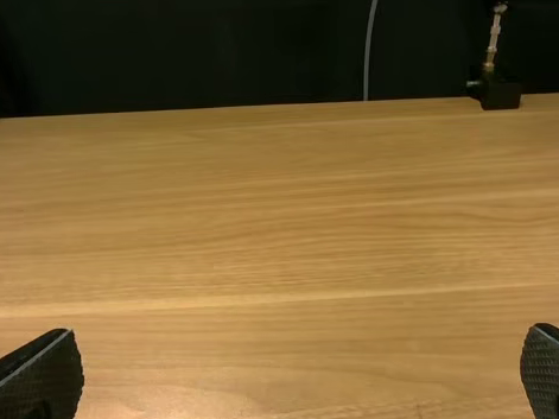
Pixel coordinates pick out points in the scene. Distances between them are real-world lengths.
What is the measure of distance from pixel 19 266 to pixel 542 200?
1.411ft

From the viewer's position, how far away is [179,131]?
1.812ft

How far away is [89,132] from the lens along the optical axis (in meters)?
0.565

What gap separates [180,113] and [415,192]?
1.082 feet

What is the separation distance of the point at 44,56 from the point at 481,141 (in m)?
0.594

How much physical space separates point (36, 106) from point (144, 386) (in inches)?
22.75

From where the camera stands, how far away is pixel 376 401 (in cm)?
24.7

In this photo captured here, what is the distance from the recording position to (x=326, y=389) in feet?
0.836

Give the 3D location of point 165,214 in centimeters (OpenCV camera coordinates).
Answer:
(-9.8, 0.4, 40.6)

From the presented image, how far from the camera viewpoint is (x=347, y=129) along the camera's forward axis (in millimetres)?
533

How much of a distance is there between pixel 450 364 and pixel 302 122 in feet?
1.171

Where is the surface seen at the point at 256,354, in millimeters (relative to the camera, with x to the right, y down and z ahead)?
(-13, 85, 277)

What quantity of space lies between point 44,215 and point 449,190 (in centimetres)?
36.2

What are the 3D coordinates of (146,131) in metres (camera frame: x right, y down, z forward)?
(-0.160, -0.095, 0.560)

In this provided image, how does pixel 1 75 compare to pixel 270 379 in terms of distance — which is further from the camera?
pixel 1 75

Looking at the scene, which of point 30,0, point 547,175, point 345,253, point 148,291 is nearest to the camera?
point 148,291

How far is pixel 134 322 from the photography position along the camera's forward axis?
0.998 ft

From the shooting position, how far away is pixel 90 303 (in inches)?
12.65

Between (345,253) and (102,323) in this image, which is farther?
(345,253)

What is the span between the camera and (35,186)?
0.459m

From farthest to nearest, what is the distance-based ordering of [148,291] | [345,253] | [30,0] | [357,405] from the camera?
1. [30,0]
2. [345,253]
3. [148,291]
4. [357,405]

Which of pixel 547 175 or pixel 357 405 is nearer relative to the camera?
pixel 357 405

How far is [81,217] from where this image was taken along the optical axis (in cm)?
41.0
